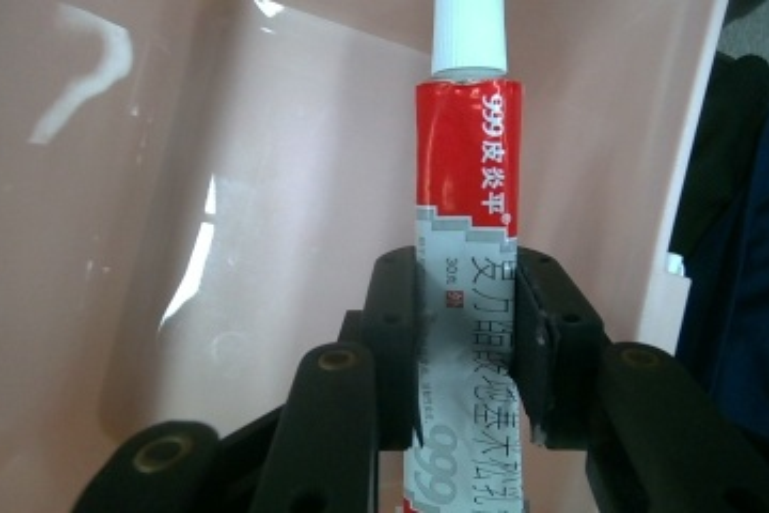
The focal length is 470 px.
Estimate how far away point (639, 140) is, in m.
0.121
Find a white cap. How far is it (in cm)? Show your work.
Pixel: (471, 39)
Opposite edges: (434, 39), (505, 39)
Size in pixels = 505 - 434 = 71 px
Real size: about 1.4 cm
Distance = focal length * real size / size in pixels = 470 * 1.4 / 71 = 9.3 cm
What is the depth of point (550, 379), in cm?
7.7
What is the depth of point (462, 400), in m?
0.096
